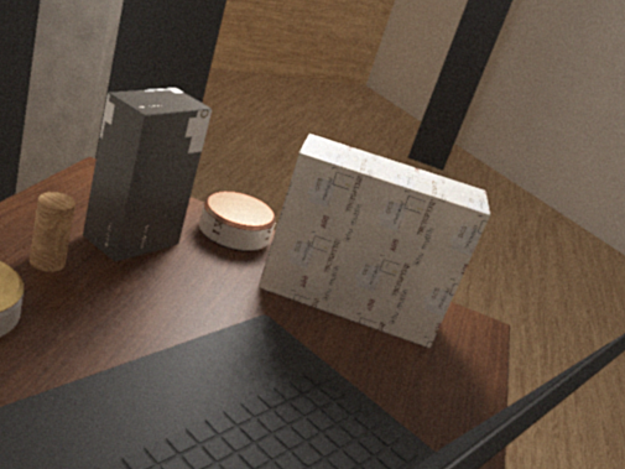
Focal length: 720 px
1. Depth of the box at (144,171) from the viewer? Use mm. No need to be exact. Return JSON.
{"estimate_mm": 678}
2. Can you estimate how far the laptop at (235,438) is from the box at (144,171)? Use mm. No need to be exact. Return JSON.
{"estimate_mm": 275}
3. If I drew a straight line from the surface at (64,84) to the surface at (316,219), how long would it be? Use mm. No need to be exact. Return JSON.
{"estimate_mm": 1362}
